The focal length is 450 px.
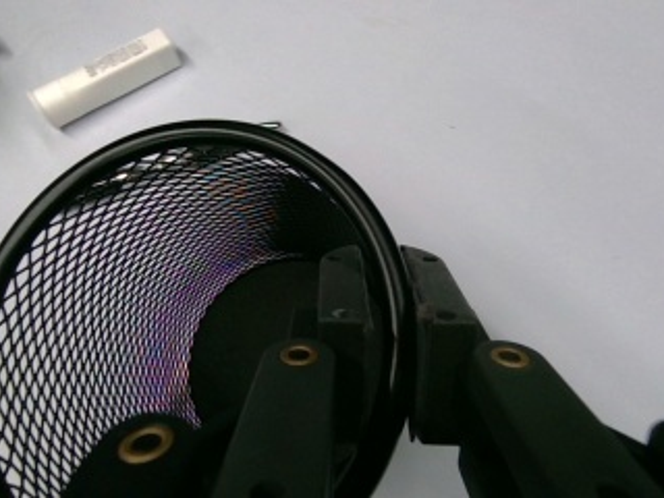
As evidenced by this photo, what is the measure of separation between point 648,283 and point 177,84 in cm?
29.0

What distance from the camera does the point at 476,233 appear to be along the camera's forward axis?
0.231 meters

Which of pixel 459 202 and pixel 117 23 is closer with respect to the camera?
pixel 459 202

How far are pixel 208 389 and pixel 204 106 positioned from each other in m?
0.178

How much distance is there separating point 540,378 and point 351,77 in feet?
0.818

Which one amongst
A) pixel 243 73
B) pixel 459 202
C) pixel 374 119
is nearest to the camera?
pixel 459 202

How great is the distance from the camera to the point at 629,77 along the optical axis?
26.1cm

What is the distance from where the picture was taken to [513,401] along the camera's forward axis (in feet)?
0.198

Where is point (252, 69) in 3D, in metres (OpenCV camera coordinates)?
(-0.051, -0.116, 0.290)

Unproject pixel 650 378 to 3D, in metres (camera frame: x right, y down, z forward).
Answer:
(0.140, 0.057, 0.196)

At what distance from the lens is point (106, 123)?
283 mm

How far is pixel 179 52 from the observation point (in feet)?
0.990

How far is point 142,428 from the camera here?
5.9 cm

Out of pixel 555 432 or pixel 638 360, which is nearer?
pixel 555 432

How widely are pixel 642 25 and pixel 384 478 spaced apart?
0.992 feet

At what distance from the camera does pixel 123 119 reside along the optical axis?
283 mm

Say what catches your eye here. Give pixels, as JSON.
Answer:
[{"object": "mesh wall", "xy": [144, 312]}]

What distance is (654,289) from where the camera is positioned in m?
0.211
